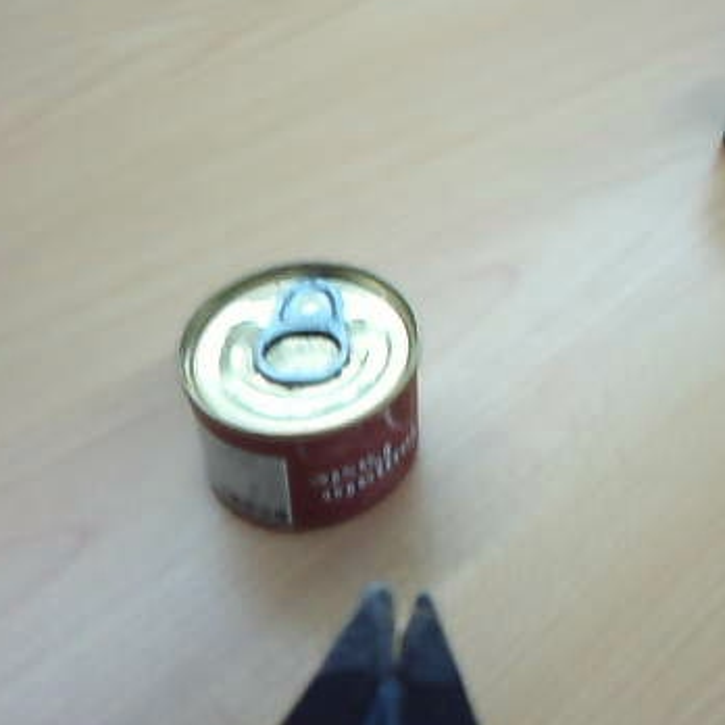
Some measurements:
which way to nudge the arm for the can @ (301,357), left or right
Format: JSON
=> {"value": "left"}
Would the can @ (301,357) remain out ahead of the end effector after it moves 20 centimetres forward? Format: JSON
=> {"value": false}
